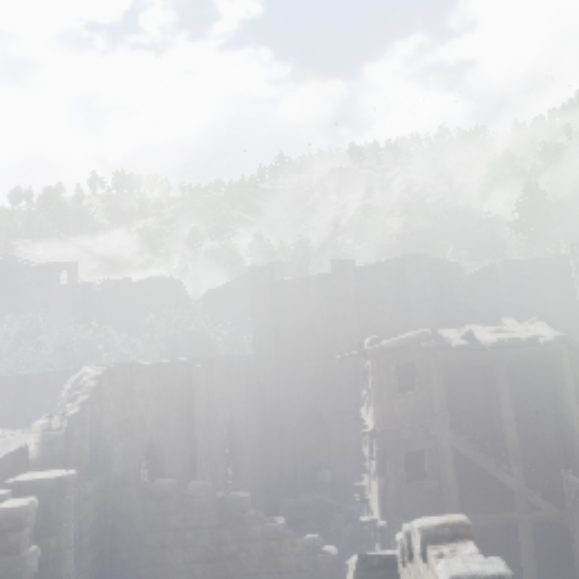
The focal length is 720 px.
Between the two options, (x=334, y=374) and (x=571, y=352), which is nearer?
(x=571, y=352)

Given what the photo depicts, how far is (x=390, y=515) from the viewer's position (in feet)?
84.2

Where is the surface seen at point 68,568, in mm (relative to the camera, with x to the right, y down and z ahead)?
(-5544, 6862, 21000)

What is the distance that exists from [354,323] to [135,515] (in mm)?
18832

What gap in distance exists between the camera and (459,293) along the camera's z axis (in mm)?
40520

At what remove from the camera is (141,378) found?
2926 cm

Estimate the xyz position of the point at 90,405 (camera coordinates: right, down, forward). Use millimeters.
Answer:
(-6434, 3571, 25704)

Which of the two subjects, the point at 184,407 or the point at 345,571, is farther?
the point at 184,407

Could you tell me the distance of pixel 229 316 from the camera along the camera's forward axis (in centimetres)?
7748

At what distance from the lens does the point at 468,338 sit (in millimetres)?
25606

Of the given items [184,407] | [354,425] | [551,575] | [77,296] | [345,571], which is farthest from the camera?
[77,296]

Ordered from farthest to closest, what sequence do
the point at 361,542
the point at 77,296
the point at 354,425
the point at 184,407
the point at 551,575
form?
the point at 77,296, the point at 354,425, the point at 361,542, the point at 184,407, the point at 551,575

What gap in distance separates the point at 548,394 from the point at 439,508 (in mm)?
6057

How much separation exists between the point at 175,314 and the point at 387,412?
35351mm

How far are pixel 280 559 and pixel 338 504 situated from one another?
581 inches

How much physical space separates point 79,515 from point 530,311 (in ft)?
111

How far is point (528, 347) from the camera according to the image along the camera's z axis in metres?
25.9

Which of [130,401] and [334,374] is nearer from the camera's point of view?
[130,401]

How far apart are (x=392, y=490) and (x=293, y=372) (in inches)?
688

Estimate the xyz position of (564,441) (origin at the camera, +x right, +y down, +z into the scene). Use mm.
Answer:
(10188, 5379, 27449)

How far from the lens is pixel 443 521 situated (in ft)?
36.1

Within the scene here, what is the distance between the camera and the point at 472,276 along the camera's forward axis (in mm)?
49502

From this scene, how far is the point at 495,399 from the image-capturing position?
27.7 meters
